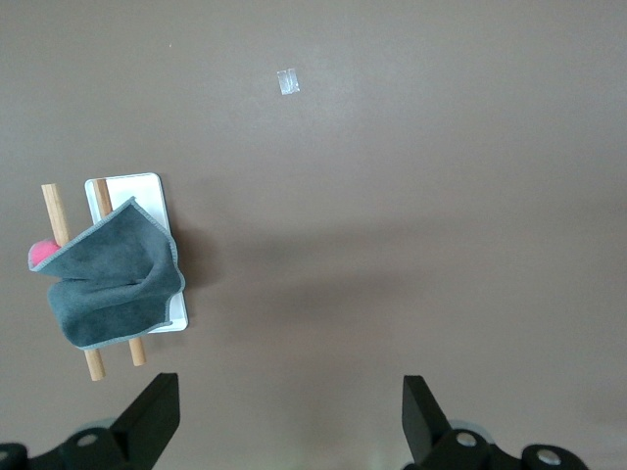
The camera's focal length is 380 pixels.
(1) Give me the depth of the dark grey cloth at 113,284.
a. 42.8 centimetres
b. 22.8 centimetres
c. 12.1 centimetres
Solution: a. 42.8 centimetres
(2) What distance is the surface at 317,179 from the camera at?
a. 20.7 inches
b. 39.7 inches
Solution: a. 20.7 inches
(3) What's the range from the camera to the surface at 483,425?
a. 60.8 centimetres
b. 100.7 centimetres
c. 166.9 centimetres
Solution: a. 60.8 centimetres
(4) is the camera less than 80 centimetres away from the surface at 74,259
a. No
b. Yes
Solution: b. Yes
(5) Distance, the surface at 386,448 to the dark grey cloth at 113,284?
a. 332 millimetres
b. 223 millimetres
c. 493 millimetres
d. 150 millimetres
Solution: c. 493 millimetres
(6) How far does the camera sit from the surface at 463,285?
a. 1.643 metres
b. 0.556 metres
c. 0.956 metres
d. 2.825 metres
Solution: b. 0.556 metres
